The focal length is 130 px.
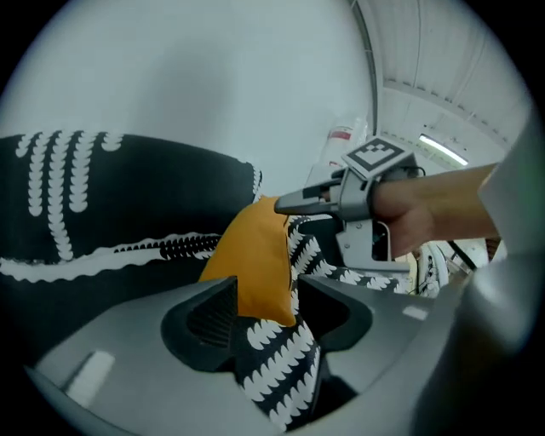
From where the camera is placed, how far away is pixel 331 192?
14.4cm

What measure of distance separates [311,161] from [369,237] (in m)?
0.910

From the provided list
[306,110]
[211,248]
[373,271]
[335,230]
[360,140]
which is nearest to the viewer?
[373,271]

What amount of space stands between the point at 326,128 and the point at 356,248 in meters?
1.061

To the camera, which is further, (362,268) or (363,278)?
(363,278)

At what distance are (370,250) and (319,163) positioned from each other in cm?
100.1

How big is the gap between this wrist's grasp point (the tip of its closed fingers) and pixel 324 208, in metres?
0.091

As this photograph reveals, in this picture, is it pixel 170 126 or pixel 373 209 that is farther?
pixel 170 126

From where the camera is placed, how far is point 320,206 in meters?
0.146

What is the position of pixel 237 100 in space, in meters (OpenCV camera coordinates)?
(-0.115, -0.402, 0.350)

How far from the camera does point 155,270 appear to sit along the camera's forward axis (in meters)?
0.233

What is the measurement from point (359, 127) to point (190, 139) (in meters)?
1.116

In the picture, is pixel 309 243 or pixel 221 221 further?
pixel 221 221

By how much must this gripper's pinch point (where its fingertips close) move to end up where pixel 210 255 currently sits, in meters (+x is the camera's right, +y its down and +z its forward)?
(-0.186, 0.063, 0.246)

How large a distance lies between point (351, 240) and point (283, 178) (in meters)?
0.674

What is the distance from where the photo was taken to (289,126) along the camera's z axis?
57.7 centimetres

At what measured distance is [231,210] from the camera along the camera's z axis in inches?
16.70

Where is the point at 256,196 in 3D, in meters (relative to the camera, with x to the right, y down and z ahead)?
(-0.054, -0.080, 0.509)

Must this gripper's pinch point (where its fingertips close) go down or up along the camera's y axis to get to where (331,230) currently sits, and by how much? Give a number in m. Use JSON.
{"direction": "up", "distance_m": 0.035}

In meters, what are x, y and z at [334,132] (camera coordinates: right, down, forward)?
(0.503, -0.659, 0.842)

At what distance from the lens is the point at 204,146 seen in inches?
14.15

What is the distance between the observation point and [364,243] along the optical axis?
105 mm

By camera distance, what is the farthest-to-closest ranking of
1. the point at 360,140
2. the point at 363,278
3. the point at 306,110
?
the point at 360,140, the point at 306,110, the point at 363,278

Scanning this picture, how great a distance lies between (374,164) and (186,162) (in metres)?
0.395

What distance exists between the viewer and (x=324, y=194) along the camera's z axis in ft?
0.492

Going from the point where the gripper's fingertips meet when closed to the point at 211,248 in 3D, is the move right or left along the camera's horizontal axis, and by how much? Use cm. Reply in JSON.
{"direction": "left", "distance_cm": 19.1}

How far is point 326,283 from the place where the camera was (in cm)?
7.0
